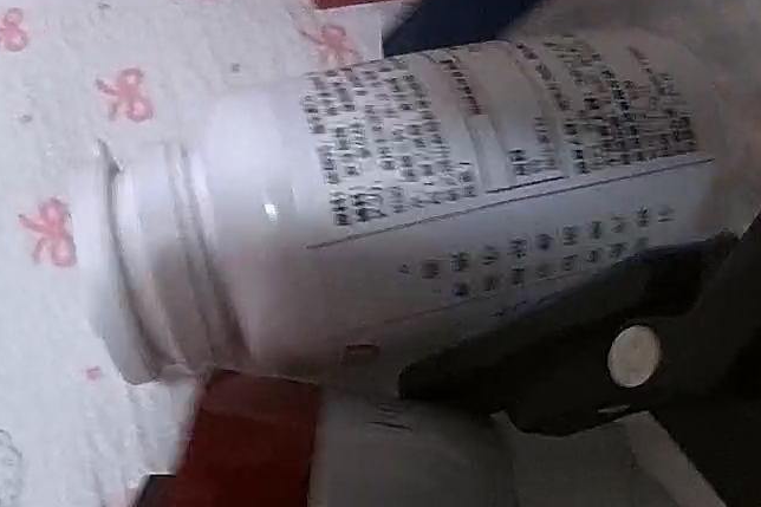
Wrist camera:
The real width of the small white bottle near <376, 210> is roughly 4 cm.
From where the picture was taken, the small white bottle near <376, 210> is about 10 cm away.
